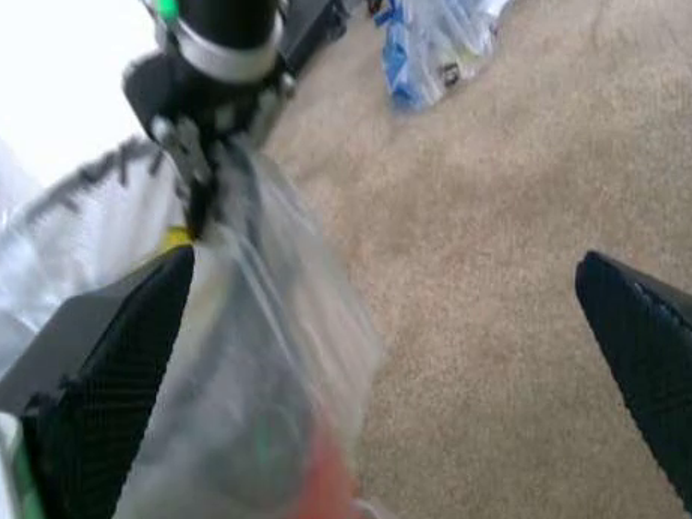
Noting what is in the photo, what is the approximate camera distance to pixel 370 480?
0.477 meters

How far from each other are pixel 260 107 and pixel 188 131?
0.039m

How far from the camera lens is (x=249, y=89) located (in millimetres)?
242

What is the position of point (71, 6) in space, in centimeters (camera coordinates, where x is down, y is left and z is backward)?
(-24.1, 34.9, -61.4)

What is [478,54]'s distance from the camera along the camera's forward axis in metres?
0.762

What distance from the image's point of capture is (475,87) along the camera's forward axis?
0.771 metres

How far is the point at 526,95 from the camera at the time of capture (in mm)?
688

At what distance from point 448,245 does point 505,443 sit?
0.224 metres

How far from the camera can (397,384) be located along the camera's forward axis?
1.717 ft

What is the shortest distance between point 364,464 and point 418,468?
6.2 cm

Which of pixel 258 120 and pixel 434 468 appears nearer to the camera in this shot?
pixel 258 120

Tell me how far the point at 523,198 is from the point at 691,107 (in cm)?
18.4

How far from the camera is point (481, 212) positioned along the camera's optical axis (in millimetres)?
606

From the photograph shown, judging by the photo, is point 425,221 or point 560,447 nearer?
point 560,447

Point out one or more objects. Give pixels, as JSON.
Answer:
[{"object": "bag", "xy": [243, 380]}]

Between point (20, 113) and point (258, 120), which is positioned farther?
point (20, 113)

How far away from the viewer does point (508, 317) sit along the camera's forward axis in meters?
0.497

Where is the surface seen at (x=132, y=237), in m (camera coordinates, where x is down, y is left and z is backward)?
(-0.011, 0.140, -0.318)
